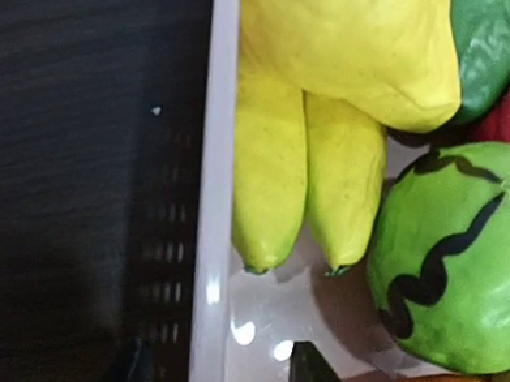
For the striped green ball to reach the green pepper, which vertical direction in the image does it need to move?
up

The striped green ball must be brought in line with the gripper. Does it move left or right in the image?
left

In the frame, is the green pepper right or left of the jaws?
right

